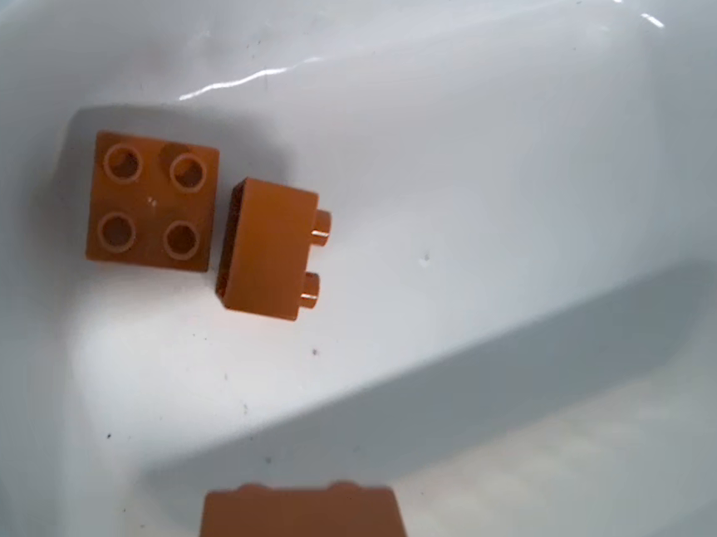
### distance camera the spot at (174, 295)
About 6.5 inches

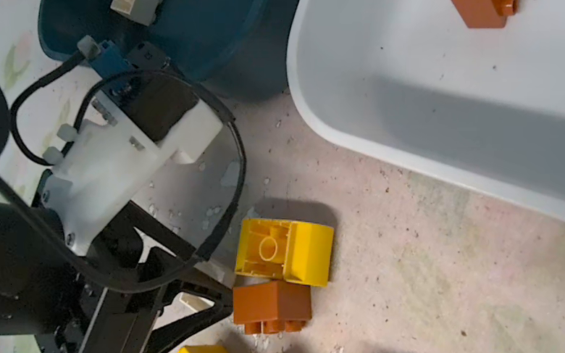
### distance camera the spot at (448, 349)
About 8.8 inches

